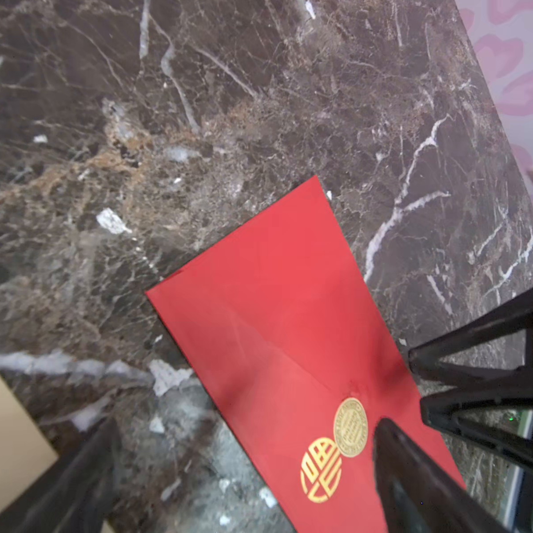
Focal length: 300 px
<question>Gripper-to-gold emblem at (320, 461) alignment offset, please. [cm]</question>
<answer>3.6 right / 5.3 down</answer>
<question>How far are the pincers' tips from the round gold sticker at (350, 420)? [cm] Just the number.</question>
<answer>8.5</answer>
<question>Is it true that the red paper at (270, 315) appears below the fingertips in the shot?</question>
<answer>no</answer>
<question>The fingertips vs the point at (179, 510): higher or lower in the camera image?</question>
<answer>higher</answer>
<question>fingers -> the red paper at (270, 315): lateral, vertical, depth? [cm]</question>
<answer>1.2 right / 0.6 up / 5.2 forward</answer>
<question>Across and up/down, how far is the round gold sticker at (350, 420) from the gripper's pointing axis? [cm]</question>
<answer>5.5 right / 4.9 down</answer>
